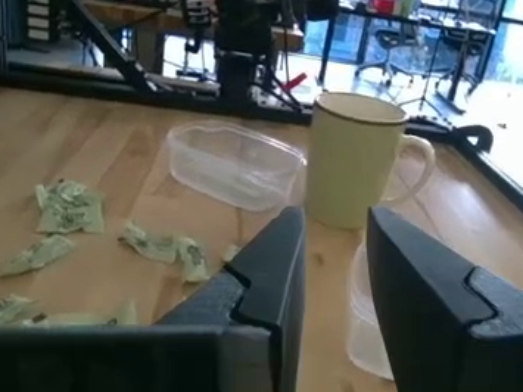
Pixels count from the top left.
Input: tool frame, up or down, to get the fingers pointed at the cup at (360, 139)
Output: down
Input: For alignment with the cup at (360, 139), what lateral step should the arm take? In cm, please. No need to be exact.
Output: 4 centimetres right
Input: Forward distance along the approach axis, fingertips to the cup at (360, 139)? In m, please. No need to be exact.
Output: 0.32 metres
